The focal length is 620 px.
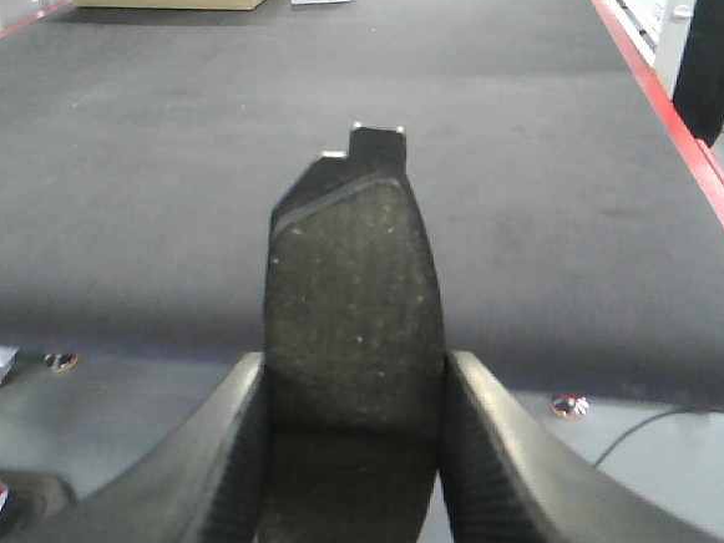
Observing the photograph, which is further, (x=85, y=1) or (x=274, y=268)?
(x=85, y=1)

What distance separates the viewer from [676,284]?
0.565m

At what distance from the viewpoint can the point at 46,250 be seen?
2.157 feet

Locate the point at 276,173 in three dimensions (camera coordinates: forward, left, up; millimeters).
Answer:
(763, 108, 122)

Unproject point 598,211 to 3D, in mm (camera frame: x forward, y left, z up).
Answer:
(663, -254, 65)

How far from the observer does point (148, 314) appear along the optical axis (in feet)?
1.958

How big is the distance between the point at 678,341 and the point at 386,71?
0.683m

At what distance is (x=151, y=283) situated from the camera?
615 millimetres

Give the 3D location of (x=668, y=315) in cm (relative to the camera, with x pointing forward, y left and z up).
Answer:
(53.9, -26.4, -3.8)

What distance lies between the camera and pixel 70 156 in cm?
82.5

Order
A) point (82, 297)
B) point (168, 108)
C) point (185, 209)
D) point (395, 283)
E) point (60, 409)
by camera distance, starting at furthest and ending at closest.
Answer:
point (60, 409) > point (168, 108) > point (185, 209) > point (82, 297) > point (395, 283)

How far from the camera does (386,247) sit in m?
0.121

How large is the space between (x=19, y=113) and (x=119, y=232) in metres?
0.426

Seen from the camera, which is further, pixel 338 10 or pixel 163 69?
pixel 338 10

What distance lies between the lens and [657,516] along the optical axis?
0.072 meters

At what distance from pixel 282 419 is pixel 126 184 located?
708 mm

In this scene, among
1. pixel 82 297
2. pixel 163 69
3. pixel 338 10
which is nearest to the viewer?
pixel 82 297

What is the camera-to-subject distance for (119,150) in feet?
2.739

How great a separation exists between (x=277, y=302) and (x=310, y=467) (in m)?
0.032

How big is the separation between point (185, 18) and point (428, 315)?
140.2 centimetres

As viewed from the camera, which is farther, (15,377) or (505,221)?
(15,377)

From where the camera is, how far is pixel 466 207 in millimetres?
682

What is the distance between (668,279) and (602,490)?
552 millimetres
